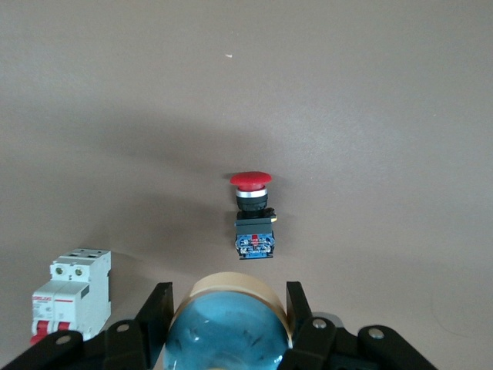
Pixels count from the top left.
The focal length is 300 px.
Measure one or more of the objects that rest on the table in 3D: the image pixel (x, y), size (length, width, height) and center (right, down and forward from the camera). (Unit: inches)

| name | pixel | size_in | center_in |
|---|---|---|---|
| red emergency stop button | [252, 181] | [1.4, 0.6, 1.3] | [0.2, -0.1, 10.9] |

